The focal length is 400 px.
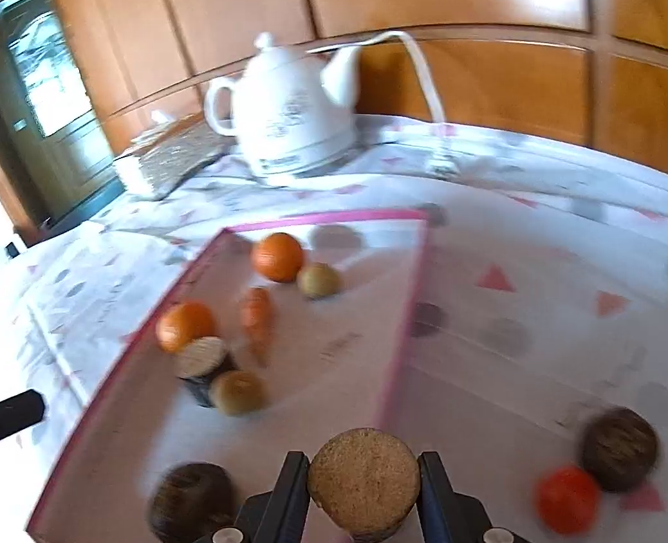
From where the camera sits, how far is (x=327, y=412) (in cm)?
20.1

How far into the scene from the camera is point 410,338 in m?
0.231

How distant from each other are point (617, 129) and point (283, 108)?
0.370m

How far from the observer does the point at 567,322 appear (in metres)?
0.218

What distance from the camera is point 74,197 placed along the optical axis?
3598 millimetres

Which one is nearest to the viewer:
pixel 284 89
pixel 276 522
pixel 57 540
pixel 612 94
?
pixel 276 522

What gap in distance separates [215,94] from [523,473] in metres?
0.565

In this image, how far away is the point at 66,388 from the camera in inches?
11.19

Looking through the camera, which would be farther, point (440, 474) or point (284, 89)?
point (284, 89)

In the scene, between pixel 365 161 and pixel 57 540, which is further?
pixel 365 161

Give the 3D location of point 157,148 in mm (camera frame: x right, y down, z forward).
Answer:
(-294, -219, 603)

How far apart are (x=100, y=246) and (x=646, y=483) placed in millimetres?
686

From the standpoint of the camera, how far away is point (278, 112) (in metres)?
0.439

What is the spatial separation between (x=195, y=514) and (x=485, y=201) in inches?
11.89

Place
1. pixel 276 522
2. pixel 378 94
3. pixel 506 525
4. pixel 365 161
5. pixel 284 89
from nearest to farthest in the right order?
pixel 276 522 < pixel 506 525 < pixel 284 89 < pixel 365 161 < pixel 378 94

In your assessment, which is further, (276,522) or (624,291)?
(624,291)

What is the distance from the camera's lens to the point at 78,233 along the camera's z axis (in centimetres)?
66.0

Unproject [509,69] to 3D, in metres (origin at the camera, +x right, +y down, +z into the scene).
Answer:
(0.189, -0.241, 0.379)

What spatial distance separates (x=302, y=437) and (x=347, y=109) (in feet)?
1.328

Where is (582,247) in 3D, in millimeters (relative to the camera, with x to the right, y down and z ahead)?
(191, -28, 265)

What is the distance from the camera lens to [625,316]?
0.210 meters

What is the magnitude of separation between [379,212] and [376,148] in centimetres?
23.8

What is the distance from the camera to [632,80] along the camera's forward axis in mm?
284
